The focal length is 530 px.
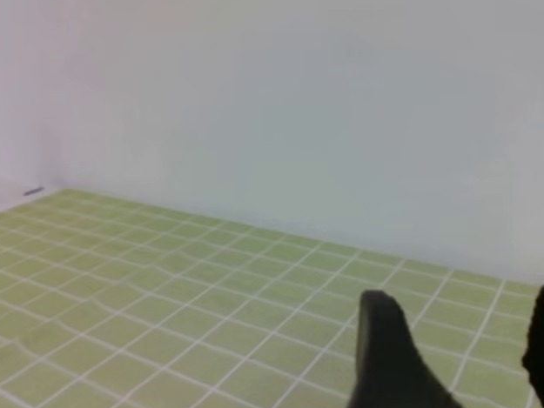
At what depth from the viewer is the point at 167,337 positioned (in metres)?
0.44

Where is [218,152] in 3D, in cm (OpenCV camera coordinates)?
(-6.6, -6.4, 66.1)

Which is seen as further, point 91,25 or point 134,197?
point 134,197

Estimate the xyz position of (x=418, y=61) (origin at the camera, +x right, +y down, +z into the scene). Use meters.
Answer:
(0.133, -0.130, 0.492)

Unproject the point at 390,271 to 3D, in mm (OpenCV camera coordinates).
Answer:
(119, 68, 532)

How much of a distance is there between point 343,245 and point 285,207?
0.278 ft

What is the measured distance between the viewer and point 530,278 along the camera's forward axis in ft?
1.62

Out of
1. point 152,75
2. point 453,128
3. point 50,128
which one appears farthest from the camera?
point 50,128

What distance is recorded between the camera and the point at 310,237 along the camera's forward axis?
2.046ft

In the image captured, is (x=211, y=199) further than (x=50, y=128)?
No

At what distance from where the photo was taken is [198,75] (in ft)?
2.09

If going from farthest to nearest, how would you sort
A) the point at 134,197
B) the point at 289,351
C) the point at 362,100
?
the point at 134,197 > the point at 362,100 > the point at 289,351

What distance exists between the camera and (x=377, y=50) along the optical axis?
20.03 inches

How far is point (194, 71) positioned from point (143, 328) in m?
0.33

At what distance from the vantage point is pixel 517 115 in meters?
0.46

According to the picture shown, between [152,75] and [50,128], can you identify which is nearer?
[152,75]

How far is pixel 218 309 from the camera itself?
0.48 metres

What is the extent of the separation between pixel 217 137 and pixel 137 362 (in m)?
0.32

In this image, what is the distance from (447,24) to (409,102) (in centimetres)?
7.4

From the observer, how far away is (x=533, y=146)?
46.1 centimetres

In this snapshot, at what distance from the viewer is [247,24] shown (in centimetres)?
57.7

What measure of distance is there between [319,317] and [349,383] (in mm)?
89

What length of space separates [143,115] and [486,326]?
497 mm
